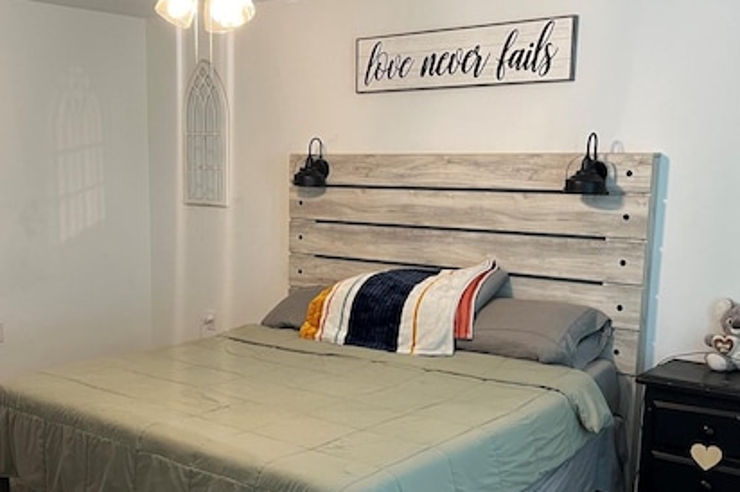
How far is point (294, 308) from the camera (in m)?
4.391
